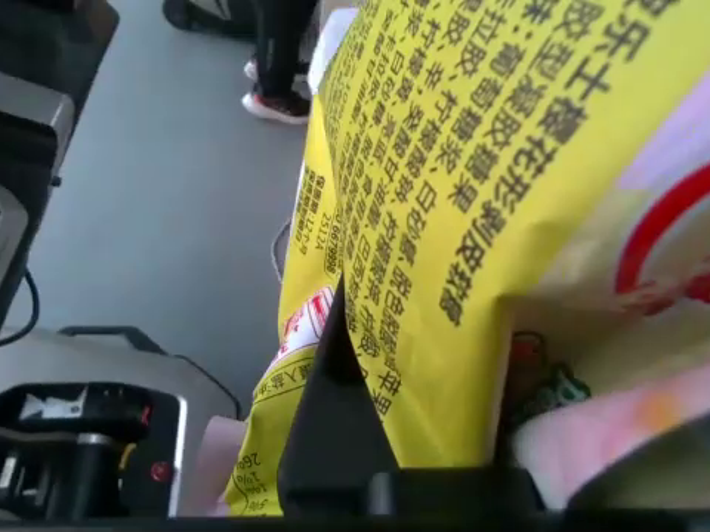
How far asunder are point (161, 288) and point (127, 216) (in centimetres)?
27.1

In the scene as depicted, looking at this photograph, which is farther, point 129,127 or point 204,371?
point 129,127

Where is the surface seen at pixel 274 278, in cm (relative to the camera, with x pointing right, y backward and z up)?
(-22.2, -135.3, -3.4)

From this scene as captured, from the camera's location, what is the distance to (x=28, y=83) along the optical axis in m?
0.45

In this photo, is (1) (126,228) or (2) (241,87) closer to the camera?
(1) (126,228)

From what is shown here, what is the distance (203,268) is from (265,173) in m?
0.45

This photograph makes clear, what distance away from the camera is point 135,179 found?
4.811ft

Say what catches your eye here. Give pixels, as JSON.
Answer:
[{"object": "yellow-and-pink snack packet", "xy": [493, 148]}]

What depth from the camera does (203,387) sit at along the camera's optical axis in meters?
1.02

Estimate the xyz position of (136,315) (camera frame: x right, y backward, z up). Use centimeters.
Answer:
(-52.8, -119.2, -12.0)

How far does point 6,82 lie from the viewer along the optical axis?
44.4 centimetres

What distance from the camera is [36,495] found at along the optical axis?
80.5 cm

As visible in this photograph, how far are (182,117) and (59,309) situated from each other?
84.4 cm

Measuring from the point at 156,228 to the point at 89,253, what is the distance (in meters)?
0.18

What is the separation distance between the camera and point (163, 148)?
1.59 m

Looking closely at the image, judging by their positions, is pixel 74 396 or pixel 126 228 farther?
pixel 126 228

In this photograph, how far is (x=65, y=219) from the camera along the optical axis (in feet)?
4.30

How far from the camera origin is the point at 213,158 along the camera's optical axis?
5.290 ft
